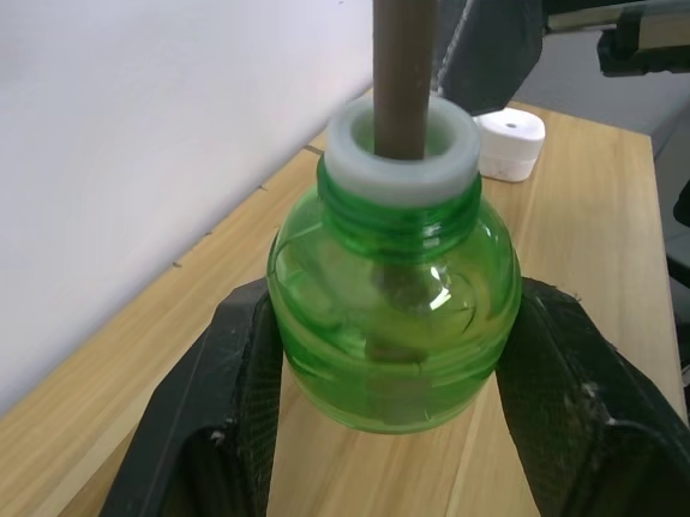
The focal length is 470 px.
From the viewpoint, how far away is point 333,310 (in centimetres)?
7.0

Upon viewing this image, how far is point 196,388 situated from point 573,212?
344mm

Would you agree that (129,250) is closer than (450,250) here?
No

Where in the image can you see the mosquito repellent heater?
(509, 144)

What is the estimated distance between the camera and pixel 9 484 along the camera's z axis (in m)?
0.19

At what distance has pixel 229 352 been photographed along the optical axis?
0.07 meters

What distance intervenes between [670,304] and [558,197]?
0.358 ft

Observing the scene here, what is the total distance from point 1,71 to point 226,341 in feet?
0.58

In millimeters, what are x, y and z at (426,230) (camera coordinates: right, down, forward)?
(11, -4, 62)

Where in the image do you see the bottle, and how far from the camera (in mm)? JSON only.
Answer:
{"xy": [394, 311], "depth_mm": 68}

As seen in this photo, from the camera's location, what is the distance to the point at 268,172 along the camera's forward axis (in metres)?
0.38

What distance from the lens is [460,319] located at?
7.0 centimetres

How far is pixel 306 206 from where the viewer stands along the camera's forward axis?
0.07m

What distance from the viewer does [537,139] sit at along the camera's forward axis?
1.111 ft

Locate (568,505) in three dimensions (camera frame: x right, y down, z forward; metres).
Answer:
(0.030, 0.034, 0.065)

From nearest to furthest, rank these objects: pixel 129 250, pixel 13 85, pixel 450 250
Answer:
pixel 450 250 → pixel 13 85 → pixel 129 250

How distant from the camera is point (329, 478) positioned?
207 mm

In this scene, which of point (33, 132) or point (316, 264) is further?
point (33, 132)

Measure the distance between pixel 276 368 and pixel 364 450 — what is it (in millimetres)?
154
